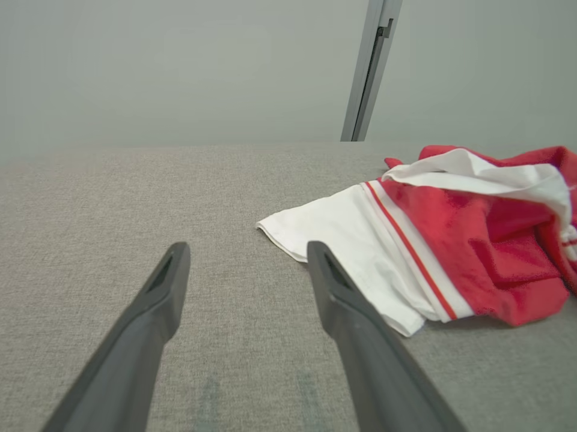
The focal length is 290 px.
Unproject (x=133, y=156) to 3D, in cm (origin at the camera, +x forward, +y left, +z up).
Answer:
(34.1, 18.9, 7.3)

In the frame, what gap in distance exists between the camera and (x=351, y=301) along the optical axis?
7.8 cm

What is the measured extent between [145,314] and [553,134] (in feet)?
3.575

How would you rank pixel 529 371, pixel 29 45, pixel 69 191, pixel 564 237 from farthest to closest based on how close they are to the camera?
pixel 29 45 → pixel 69 191 → pixel 564 237 → pixel 529 371

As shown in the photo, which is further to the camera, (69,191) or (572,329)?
(69,191)

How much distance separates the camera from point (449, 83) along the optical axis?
0.712m

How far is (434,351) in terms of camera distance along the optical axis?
0.560 feet

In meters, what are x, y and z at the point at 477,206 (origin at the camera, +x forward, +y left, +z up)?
(0.195, -0.118, 0.006)

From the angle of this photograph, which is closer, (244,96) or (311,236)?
(311,236)

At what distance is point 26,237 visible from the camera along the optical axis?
0.212m

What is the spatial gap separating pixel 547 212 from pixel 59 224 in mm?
354

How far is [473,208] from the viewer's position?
195 mm

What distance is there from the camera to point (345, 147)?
0.403 metres

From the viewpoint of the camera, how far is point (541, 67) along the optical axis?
2.351ft

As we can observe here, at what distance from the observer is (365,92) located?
69.9 centimetres

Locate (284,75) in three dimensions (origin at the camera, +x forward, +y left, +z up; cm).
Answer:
(62.5, 0.9, 29.4)

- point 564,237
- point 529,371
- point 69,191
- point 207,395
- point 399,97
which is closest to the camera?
point 207,395

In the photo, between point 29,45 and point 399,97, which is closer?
point 29,45

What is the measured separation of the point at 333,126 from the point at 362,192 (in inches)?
19.11

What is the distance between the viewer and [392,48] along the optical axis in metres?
0.651

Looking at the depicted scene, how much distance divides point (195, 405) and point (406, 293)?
0.138 meters

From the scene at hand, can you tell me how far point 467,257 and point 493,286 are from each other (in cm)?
2.0
